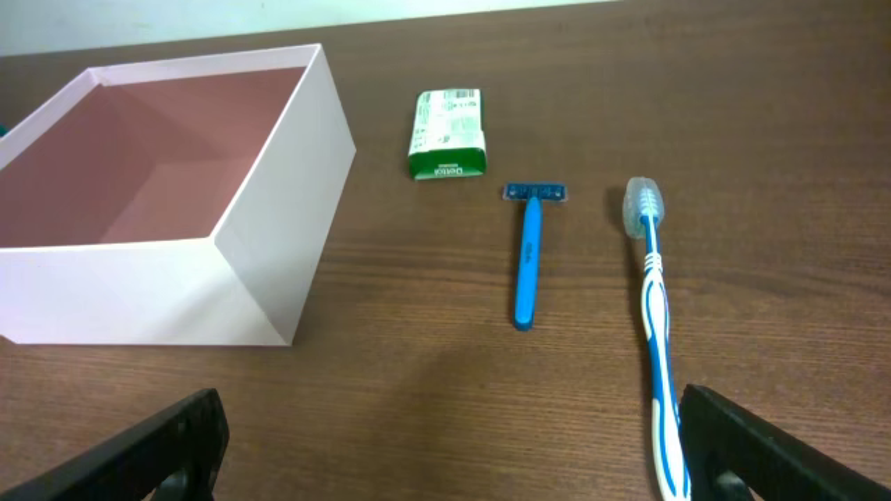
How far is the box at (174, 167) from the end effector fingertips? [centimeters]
That's about 41.0 centimeters.

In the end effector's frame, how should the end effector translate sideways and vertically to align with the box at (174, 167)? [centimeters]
The gripper should go 24.4 centimeters left and 3.1 centimeters down.

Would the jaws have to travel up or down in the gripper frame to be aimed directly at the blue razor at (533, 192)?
Shift down.

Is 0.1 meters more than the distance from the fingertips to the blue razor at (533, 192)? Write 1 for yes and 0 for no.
0

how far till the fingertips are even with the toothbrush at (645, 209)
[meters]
Approx. 0.183 meters.

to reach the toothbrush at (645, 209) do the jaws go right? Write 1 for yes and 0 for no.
1

